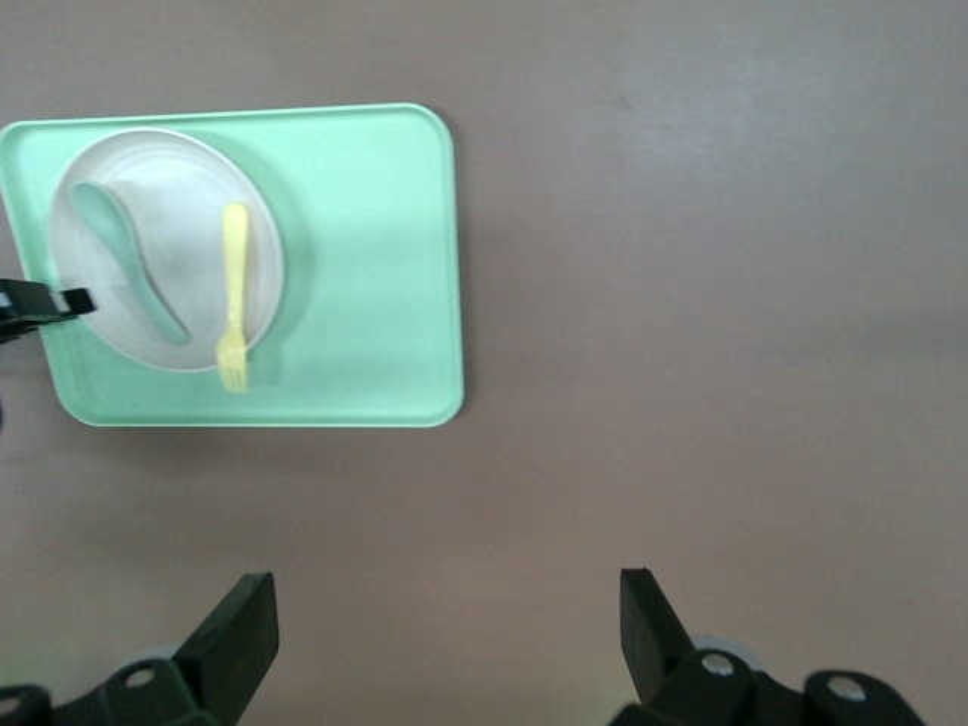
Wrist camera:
Input: How much does the wrist need to advance for the fingertips to be even with the fork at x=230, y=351 (mm)? Roughly is fine.
Output: Along the tool axis, the fork sits beyond the tool tip by 338 mm.
Input: Camera view: the fork left or right of the gripper?
Output: With the gripper as reference, the fork sits to the left.
Input: From the wrist cam's point of view, where is the tray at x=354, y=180 relative to the gripper's aim, horizontally and vertically (mm)? Roughly is fine.
Output: To point right at the tray, I need to shift 93 mm left and 171 mm up.
Input: Along the approach direction, how far is the tray past the fingertips (mm)? Roughly is fine.
Output: Ignoring sideways offset, the tray is ahead of the fingertips along the gripper's pointing direction by 327 mm.
Input: In the wrist cam, what up/down offset separates the end effector's pointing axis from the fork (mm)? Roughly is fine.
Output: In the end effector frame, the vertical misalignment between the approach axis and the fork is 33 mm up.
